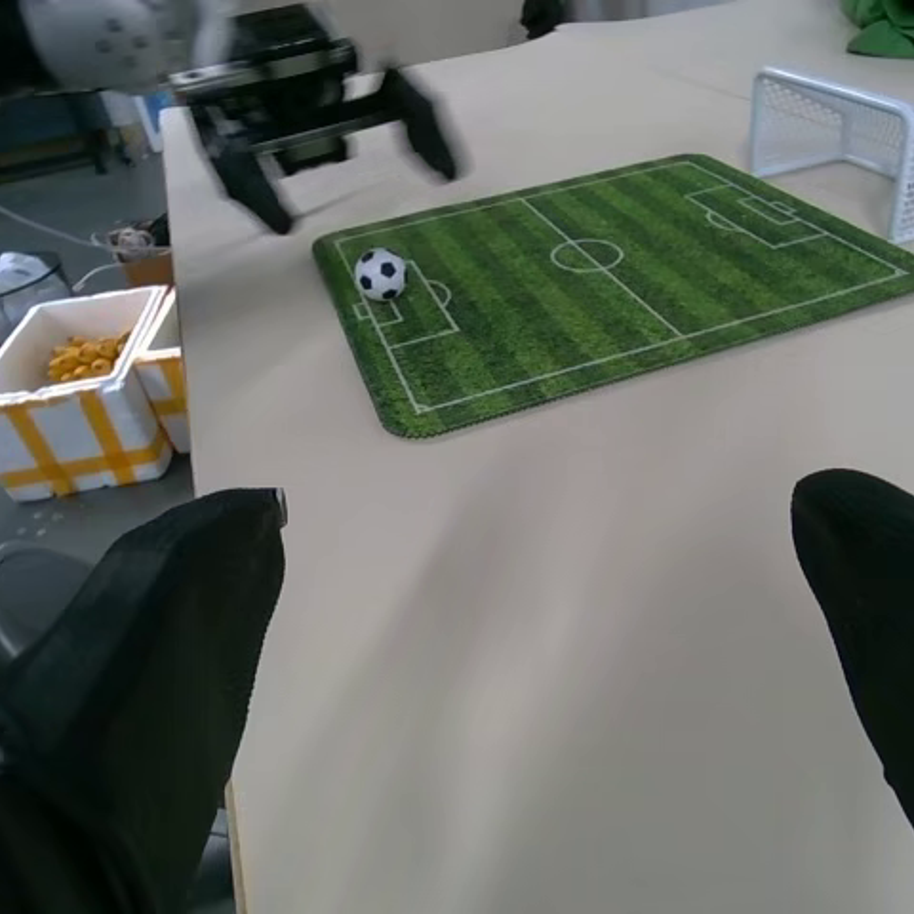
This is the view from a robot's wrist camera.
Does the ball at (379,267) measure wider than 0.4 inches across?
yes
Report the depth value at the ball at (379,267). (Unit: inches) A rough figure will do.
13
